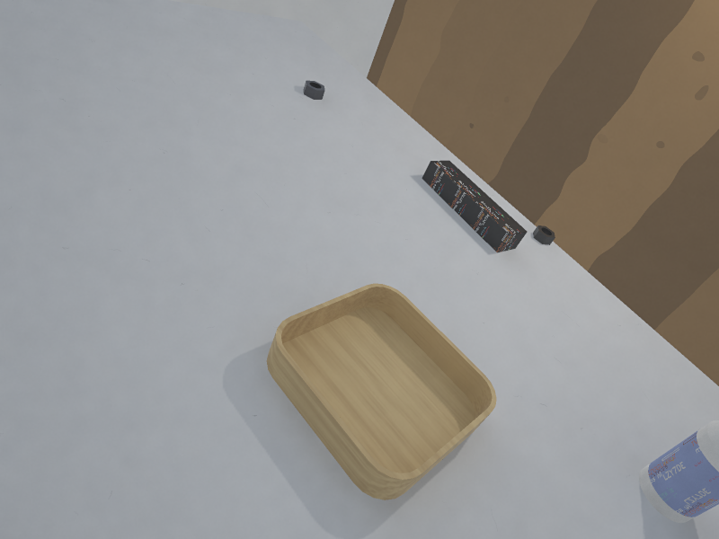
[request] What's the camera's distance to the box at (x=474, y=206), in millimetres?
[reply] 822 mm.
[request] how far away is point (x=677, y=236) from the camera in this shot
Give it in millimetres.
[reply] 1022 mm.
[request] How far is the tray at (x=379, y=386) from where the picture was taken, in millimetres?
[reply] 517 mm.
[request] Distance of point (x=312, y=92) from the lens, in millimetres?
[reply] 988 mm.
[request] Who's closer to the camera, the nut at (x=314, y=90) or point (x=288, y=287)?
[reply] Point (x=288, y=287).
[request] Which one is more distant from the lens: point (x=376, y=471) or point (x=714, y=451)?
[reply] Point (x=714, y=451).
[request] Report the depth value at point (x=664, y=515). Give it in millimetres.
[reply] 523 mm.
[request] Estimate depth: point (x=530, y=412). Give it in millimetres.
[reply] 568 mm.
